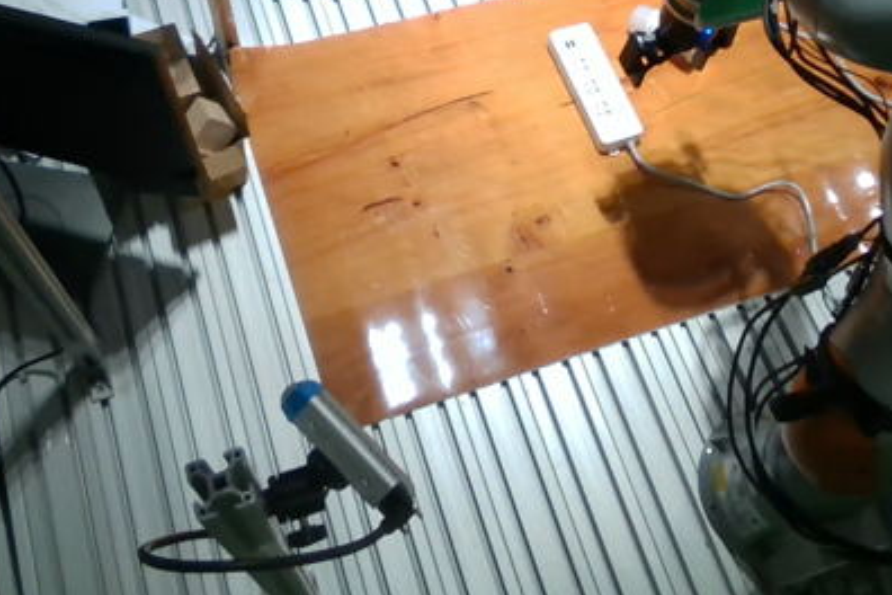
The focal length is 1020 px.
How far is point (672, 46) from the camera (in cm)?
124.9
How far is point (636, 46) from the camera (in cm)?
123.4
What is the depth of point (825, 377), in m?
0.941
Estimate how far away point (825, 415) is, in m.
0.937
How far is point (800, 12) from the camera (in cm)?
89.2
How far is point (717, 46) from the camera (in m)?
1.301
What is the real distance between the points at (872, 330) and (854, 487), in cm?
16.4
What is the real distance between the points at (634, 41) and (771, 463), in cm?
51.7
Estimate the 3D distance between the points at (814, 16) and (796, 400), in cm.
36.0
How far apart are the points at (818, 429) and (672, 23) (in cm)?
50.0
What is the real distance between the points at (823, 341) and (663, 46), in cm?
44.1
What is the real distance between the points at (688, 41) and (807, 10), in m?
0.336
